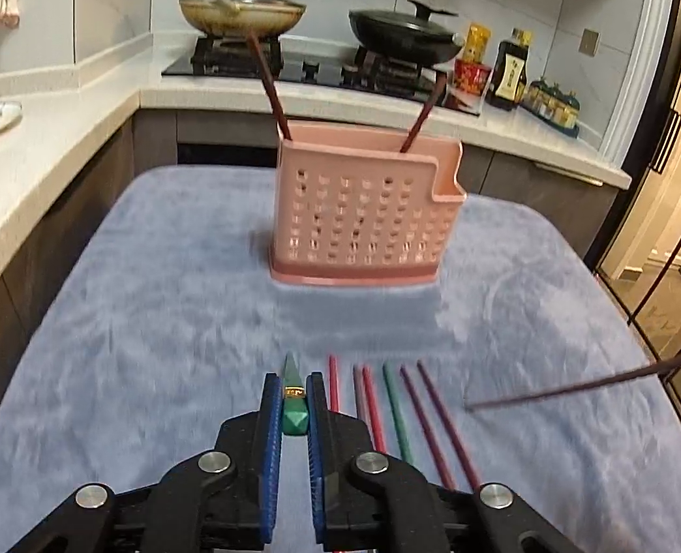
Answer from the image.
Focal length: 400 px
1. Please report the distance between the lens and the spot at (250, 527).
Maybe 6.1 centimeters.
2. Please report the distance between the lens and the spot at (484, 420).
Maybe 31.1 centimeters.
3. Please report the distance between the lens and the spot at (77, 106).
Maybe 54.1 centimeters.
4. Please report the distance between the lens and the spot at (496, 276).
Maybe 47.6 centimeters.
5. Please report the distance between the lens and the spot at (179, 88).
Maybe 67.3 centimeters.
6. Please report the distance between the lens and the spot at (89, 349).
Maybe 28.6 centimeters.
